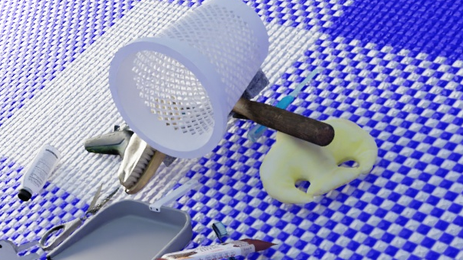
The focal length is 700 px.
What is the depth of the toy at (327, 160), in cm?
100.2
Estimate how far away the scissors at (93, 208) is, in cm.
114.5
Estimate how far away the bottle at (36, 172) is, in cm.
125.9
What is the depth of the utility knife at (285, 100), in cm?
113.8
